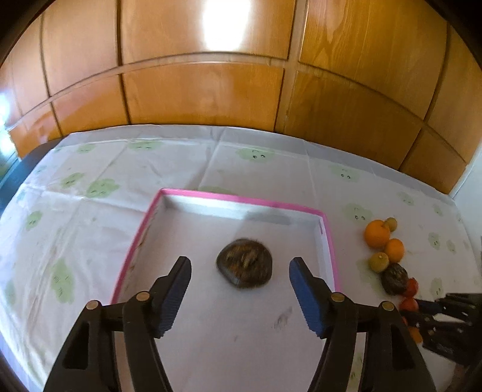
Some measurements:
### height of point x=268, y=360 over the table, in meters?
0.000

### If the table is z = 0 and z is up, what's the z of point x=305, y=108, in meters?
0.068

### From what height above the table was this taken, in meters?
0.169

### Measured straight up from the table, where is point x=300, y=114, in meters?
0.052

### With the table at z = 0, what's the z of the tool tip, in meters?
0.047

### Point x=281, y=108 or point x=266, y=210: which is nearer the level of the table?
point x=266, y=210

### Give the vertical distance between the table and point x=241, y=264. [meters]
0.026

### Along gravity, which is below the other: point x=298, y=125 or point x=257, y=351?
point x=257, y=351

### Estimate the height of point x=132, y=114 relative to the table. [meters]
0.024

